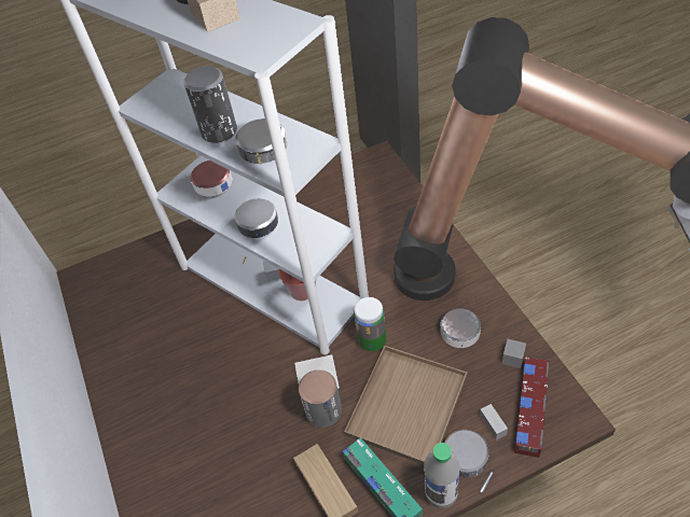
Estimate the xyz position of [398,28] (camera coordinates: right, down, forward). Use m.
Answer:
(0.178, -0.767, 2.349)

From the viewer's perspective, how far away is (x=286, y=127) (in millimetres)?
1261

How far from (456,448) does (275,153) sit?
2.164ft

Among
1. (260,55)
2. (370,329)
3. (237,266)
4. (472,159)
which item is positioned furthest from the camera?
(237,266)

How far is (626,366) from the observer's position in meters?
2.368

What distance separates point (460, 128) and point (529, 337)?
1.730 ft

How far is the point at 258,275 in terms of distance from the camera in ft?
5.474

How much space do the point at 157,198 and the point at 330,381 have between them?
0.550 meters

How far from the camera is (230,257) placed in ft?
5.612

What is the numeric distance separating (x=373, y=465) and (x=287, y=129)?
0.642 metres

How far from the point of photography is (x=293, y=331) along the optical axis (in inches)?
61.74

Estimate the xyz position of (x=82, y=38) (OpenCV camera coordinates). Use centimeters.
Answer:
(-45.1, -37.9, 121.2)

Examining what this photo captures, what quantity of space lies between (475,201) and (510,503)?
4.085 feet

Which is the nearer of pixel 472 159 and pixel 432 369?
pixel 472 159

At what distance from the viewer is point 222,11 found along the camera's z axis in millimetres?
1037

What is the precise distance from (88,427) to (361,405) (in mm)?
549

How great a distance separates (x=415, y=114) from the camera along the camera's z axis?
2.664m

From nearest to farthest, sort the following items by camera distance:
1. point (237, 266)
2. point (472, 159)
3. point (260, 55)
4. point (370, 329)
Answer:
point (260, 55), point (472, 159), point (370, 329), point (237, 266)

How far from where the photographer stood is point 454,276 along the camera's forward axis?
159.2cm

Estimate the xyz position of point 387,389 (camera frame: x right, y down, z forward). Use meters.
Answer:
(0.088, 0.271, 1.457)

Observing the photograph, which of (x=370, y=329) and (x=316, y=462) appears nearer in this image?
(x=316, y=462)

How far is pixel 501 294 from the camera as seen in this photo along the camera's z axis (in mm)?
1581

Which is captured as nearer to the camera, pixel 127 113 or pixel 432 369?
pixel 127 113
